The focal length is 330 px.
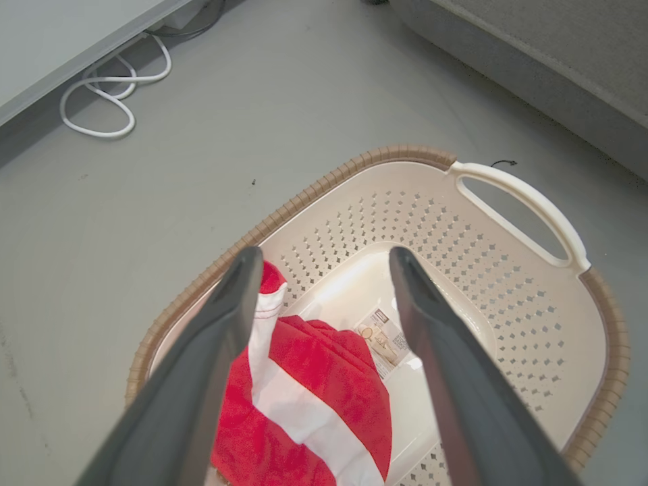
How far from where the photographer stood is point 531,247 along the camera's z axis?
22.9cm

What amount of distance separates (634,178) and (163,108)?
65.7 centimetres

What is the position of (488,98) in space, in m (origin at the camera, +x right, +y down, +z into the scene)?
(0.232, -0.204, 0.447)

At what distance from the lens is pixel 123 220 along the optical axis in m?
0.440

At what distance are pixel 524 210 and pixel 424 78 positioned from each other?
0.243m

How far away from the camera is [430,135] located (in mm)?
438

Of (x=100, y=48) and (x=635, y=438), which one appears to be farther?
(x=100, y=48)

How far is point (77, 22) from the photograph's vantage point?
427 millimetres

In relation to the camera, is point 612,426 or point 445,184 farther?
point 612,426

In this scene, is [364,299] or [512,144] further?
[512,144]

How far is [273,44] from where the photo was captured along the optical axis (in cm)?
53.3

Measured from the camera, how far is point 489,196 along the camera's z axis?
39.1 centimetres

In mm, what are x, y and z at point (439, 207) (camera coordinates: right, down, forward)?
(100, -30, 278)

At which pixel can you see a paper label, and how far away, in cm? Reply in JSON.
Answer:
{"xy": [381, 341], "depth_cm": 34.1}

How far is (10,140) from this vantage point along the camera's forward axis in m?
0.516

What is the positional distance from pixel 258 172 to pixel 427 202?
248 millimetres

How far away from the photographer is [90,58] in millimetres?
467

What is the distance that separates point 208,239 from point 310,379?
22.4 centimetres
